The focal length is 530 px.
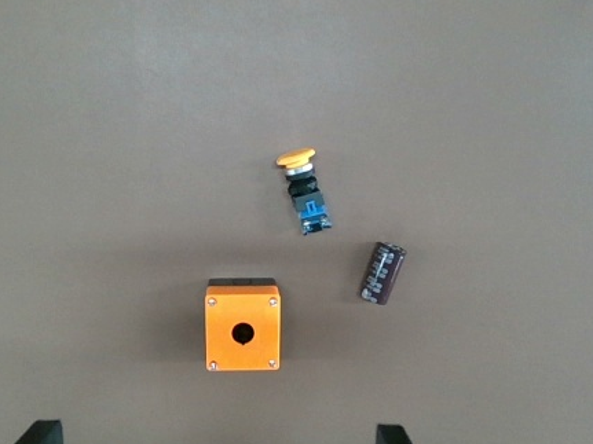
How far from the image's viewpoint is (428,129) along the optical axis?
1.837ft

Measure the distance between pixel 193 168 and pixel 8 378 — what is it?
12.15 inches

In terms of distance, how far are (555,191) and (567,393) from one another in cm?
24.1

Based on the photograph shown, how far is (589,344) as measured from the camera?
625 millimetres

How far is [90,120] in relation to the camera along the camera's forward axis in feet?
1.700

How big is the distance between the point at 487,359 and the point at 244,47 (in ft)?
1.420

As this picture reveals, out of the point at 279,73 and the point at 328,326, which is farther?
the point at 328,326

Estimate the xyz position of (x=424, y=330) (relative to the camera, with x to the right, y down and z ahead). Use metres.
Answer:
(0.142, 0.122, 0.599)

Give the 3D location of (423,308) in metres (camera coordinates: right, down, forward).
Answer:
(0.139, 0.096, 0.594)

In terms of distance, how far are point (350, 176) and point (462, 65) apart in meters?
0.157

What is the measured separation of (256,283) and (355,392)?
17.8 centimetres

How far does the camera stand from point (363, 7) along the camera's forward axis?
0.531m

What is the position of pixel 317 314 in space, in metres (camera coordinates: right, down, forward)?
(0.022, 0.101, 0.581)

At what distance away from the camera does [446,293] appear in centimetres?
59.4

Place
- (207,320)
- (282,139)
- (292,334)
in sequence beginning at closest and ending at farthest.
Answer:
1. (207,320)
2. (282,139)
3. (292,334)

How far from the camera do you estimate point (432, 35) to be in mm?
544

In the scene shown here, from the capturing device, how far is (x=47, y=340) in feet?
1.808

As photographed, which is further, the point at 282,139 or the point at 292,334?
the point at 292,334

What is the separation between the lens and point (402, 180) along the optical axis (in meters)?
0.566

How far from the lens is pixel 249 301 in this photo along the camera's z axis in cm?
50.6

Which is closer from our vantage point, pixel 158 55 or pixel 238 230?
pixel 158 55

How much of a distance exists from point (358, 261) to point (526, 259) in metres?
0.186

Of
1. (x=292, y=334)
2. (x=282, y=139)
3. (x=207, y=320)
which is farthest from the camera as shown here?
(x=292, y=334)
